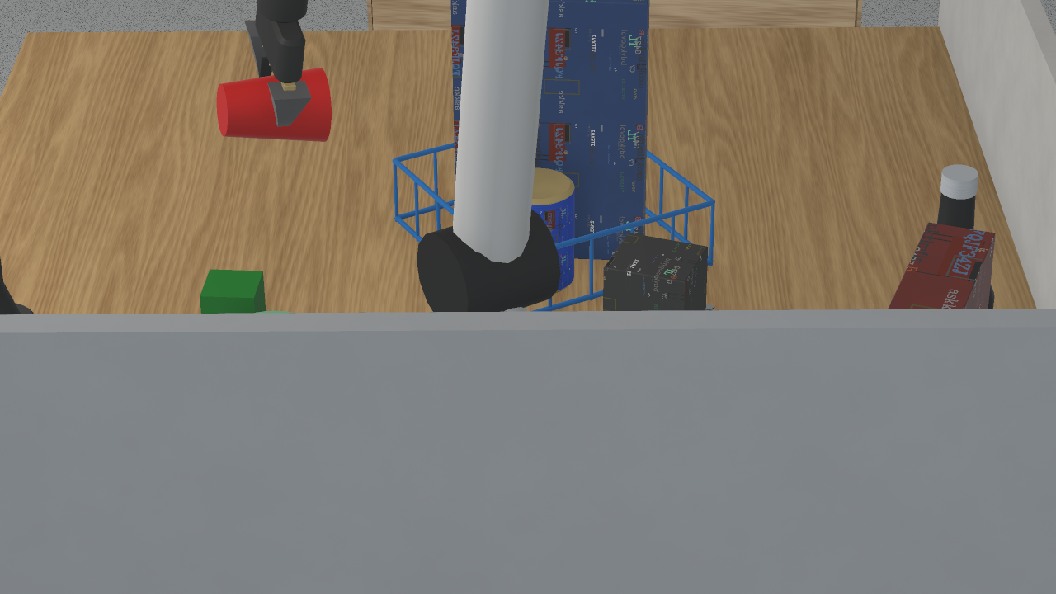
<question>Taking depth into account, what's the distance between the cup at [257, 111] and the surface at [836, 234]? Give it in m.</question>
<answer>0.61 meters</answer>
<question>Estimate the distance that separates the surface at [711, 202] and the surface at [175, 159]. Give it in m.</question>
<answer>0.63 meters</answer>
<question>ok so the surface at [423, 502] and the surface at [651, 87], which one is further away from the camera in this shot</question>
<answer>The surface at [651, 87]</answer>
